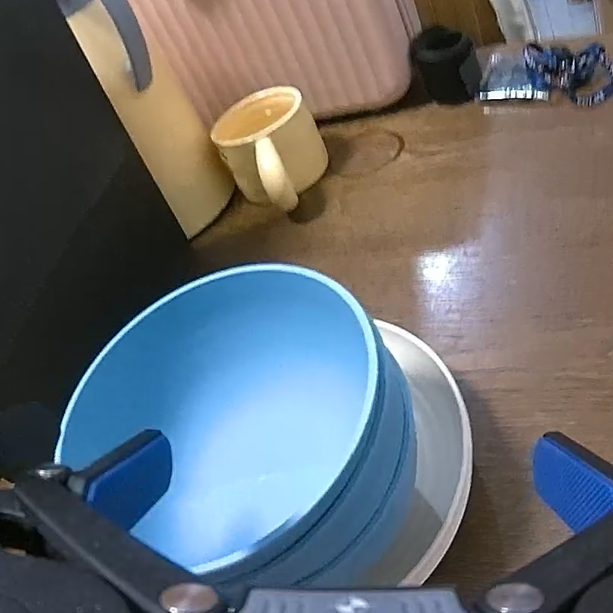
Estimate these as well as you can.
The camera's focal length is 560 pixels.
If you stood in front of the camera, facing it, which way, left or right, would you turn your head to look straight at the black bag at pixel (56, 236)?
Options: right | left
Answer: right
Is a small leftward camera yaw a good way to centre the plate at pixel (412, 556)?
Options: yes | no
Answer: no
